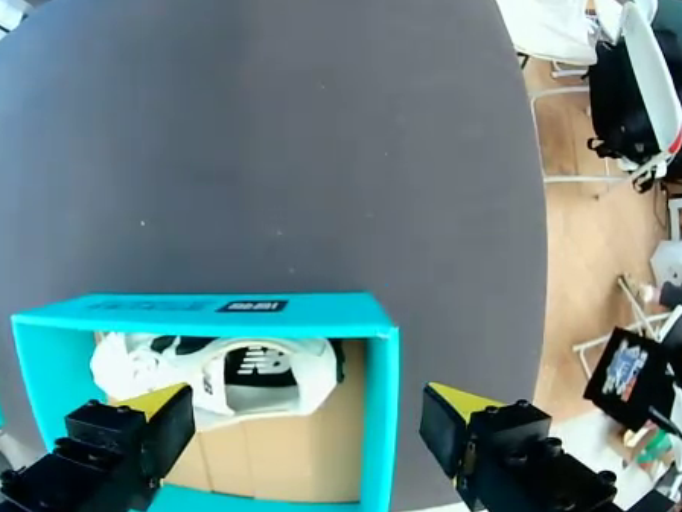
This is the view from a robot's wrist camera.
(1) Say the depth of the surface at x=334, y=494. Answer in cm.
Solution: 34.3 cm
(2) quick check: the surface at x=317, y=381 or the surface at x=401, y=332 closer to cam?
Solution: the surface at x=317, y=381
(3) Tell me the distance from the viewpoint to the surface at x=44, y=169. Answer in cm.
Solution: 32.2 cm
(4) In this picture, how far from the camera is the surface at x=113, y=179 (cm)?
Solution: 32.8 cm
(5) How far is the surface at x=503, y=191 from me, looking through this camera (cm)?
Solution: 34.4 cm
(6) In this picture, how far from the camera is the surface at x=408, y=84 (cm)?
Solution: 33.6 cm
